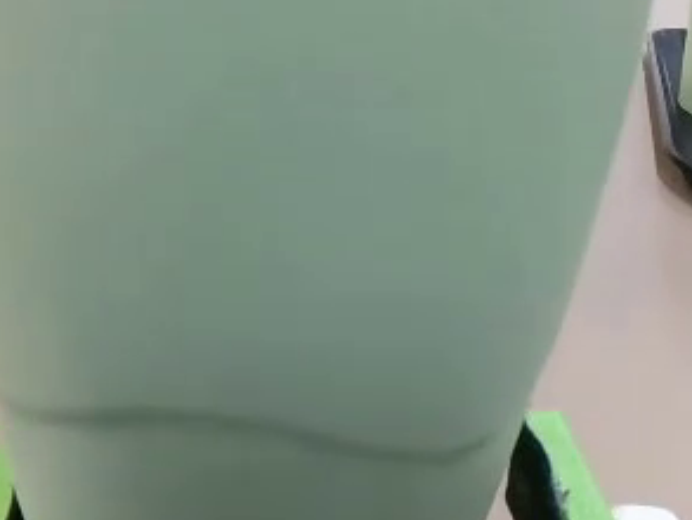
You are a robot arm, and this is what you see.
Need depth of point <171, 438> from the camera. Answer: Roughly 8.0cm from the viewpoint.
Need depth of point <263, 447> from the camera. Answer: Roughly 8.0cm from the viewpoint.
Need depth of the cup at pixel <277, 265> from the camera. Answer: Roughly 6.7cm from the viewpoint.
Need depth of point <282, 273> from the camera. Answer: Roughly 6.8cm from the viewpoint.
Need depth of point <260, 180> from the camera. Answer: Roughly 6.3cm from the viewpoint.
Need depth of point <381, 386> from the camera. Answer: Roughly 7.8cm from the viewpoint.
